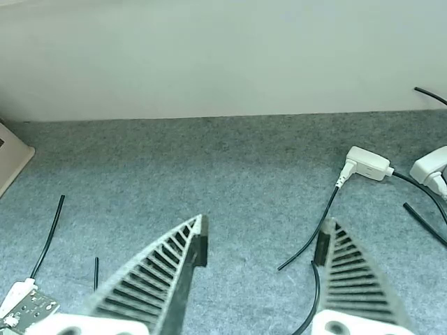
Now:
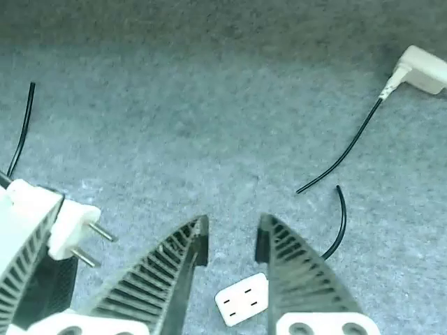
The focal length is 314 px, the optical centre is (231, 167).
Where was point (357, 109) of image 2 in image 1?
[321, 197]
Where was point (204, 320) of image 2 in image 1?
out of view
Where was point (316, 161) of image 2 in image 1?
[292, 242]
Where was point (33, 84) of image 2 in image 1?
[63, 196]
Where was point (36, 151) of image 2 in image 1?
[59, 252]
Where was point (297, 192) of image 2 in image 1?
[278, 269]
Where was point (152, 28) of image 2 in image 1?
[159, 149]
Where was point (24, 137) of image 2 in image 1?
[50, 241]
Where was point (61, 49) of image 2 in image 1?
[88, 169]
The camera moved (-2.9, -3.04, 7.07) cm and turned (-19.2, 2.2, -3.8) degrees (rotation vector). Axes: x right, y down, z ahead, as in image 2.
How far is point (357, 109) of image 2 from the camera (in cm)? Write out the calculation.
Match in image 1: (321, 197)
Lens distortion: small
Without the rotation = (321, 197) rotated by (19.2, -2.2, 3.8) degrees = (311, 96)
Disparity in x = 311 - 357 = -46 px
Pixels from centre = 311 - 231 = 80 px
Depth = (focal length × move right - pixels from centre × move ahead) / disparity = (314 × (-2.9) - 80 × 7.07) / (-46) = (-910.6 - 565.6) / (-46) = -1476.2 / (-46) = 32.1 cm
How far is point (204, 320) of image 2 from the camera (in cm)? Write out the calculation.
Match in image 1: out of view, so can't triangulate
Depth ≈ 29.8 cm
